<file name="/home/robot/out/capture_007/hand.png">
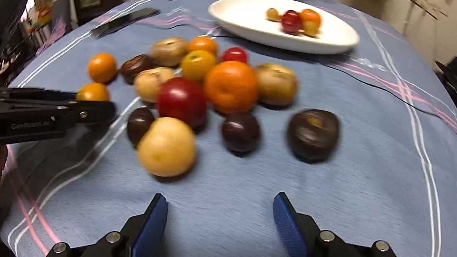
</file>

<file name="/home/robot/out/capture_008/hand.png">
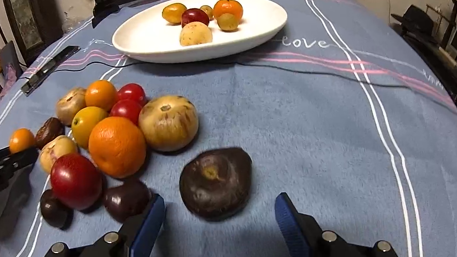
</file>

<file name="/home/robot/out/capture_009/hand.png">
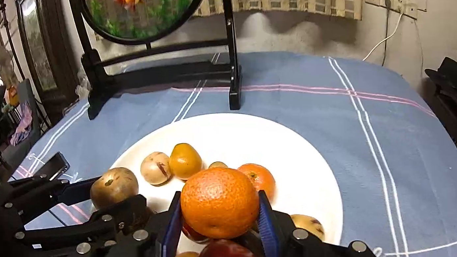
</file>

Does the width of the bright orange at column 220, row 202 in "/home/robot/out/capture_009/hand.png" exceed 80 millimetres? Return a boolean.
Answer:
False
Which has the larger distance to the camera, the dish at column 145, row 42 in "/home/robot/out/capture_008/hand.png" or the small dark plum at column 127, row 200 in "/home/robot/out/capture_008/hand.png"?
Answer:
I think the dish.
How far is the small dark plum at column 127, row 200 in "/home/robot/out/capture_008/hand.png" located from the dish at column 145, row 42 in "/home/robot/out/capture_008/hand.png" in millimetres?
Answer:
It's about 248 millimetres.
